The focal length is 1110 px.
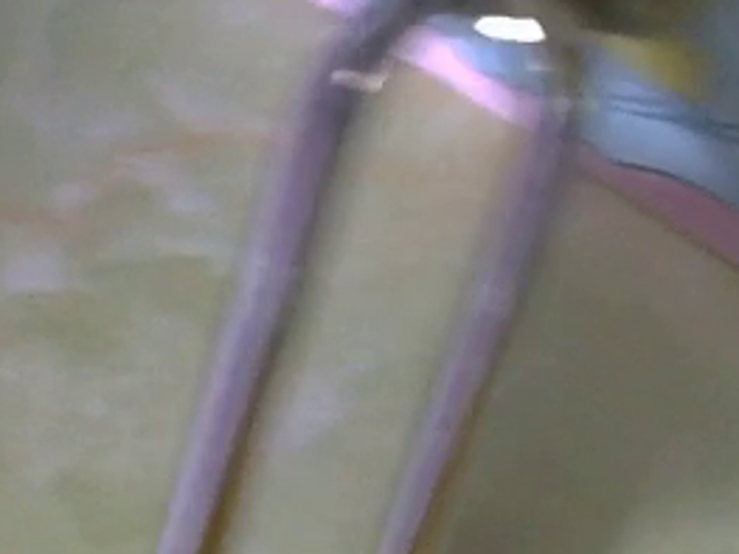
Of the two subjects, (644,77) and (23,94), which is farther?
(23,94)

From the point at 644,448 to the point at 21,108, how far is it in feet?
0.230

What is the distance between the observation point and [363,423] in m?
0.106

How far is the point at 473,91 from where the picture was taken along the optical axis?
111mm

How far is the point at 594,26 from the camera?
0.259 ft

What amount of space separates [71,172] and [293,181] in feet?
0.073

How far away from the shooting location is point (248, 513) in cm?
10.4

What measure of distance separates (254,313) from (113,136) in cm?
2.3

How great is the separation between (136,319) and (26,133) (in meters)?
0.022

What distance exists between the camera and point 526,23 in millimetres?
72

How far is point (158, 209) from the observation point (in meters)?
0.110

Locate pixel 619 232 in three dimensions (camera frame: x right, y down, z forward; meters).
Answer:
(0.024, -0.004, 0.108)

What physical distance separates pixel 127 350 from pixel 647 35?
5.8cm

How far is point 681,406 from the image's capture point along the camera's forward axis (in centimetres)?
10.5

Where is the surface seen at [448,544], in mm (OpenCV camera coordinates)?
(7, 25, 103)

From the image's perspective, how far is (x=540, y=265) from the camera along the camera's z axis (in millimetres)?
108

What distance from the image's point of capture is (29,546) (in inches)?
4.10

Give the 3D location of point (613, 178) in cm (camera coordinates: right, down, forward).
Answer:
(2.4, -0.9, 10.9)

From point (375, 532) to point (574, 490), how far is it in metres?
0.019

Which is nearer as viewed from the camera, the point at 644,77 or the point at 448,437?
the point at 644,77

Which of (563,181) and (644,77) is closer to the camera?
(644,77)
